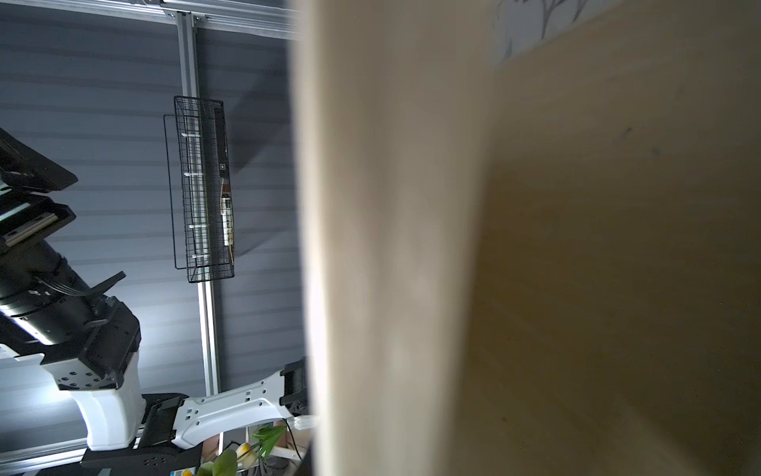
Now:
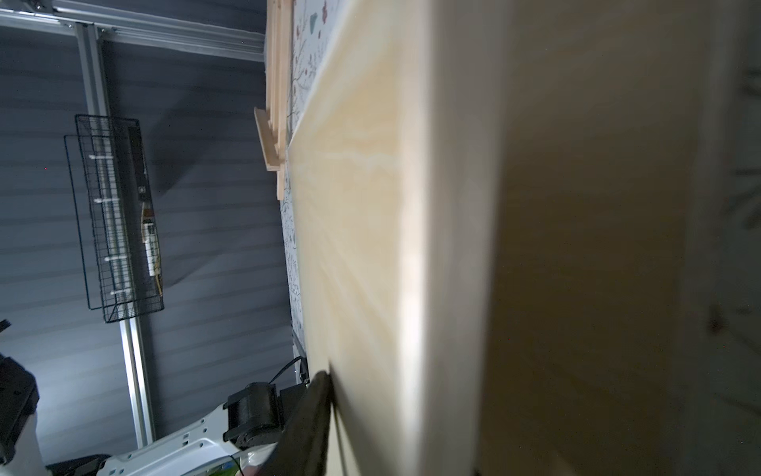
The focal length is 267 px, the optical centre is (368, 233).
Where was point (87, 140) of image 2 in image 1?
[181, 119]
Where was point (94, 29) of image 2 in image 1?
[191, 17]
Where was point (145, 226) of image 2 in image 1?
[223, 200]
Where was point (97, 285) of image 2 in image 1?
[183, 248]
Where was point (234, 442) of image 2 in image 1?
[288, 407]
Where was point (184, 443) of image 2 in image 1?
[247, 399]
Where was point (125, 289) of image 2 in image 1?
[203, 255]
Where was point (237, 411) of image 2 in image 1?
[292, 379]
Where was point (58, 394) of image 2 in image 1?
[150, 336]
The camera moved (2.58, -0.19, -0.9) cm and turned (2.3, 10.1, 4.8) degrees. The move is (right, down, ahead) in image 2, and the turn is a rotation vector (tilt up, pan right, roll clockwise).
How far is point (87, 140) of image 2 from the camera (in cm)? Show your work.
In image 1: (181, 119)
Lens distortion: small, but non-square pixels can throw off triangulation
Estimated depth ≈ 60.2 cm
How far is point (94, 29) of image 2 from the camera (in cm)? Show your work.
In image 1: (191, 17)
Lens distortion: small, but non-square pixels can throw off triangulation
Estimated depth ≈ 58.3 cm
